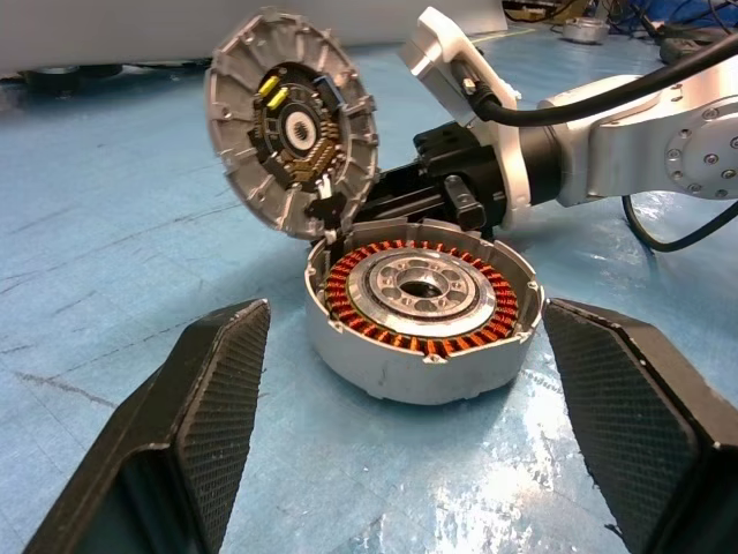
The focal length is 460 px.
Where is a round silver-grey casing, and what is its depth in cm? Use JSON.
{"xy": [396, 374], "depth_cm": 15.0}
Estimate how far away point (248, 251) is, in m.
0.248
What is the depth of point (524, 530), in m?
0.134
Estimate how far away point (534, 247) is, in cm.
26.4
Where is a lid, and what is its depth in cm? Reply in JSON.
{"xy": [291, 120], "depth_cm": 18.8}
